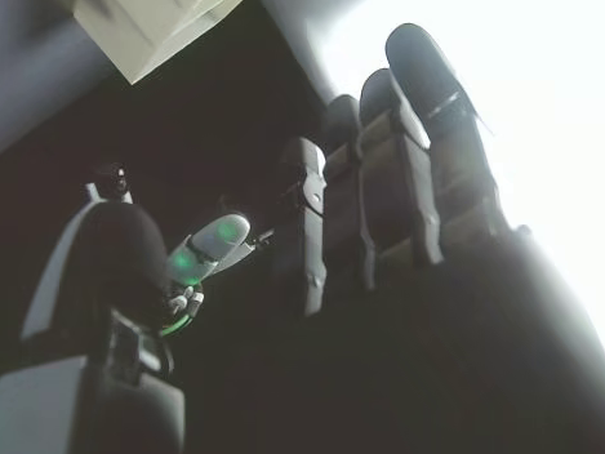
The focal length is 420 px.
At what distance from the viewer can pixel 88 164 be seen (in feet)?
2.72

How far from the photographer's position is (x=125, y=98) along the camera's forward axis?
81.9 cm

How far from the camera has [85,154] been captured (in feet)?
2.72

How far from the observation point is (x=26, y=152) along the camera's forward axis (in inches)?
32.40

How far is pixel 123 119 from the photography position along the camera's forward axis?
2.698 ft
